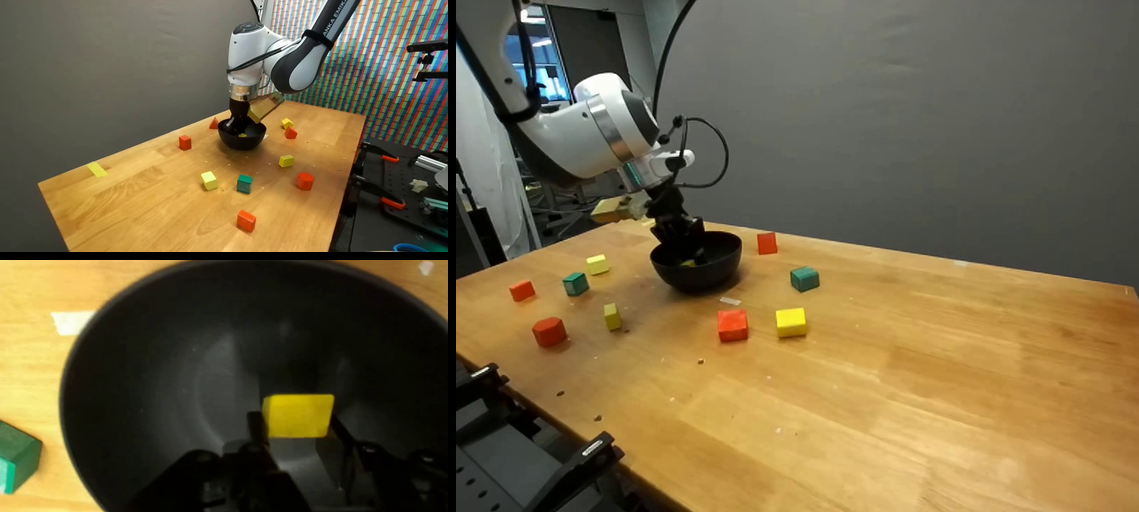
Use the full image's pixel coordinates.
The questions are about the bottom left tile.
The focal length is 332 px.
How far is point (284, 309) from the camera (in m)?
0.147
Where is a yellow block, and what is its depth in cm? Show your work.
Position in the image: (300, 416)
Edge pixels: (298, 394), (298, 438)
Apparent span = 438 - 394 = 44 px
Actual span ≈ 2.0 cm
Distance = focal length × actual span / apparent span = 332 × 2.0 / 44 = 15.1 cm
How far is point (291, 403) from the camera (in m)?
0.141
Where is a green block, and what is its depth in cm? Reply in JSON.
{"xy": [3, 458], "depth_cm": 22.9}
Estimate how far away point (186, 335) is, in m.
0.159
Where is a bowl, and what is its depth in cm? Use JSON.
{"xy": [135, 373], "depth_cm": 16.0}
